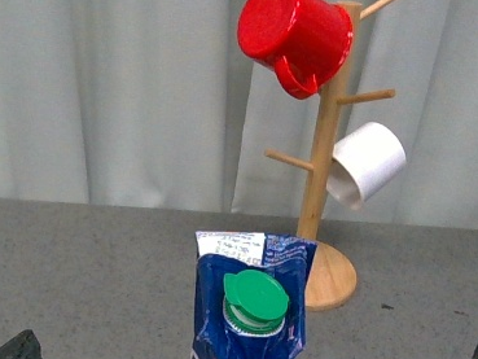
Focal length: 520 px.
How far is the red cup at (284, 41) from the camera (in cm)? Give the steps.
Real size ≈ 6.6 cm
Endpoints: (264, 65), (323, 0)
Apparent size = sqrt((323 - 264)^2 + (65 - 0)^2) = 88 px
Distance = focal length * real size / apparent size = 520 * 6.6 / 88 = 39.0 cm
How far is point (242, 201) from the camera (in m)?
0.701
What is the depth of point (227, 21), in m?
0.587
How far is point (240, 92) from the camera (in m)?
0.638
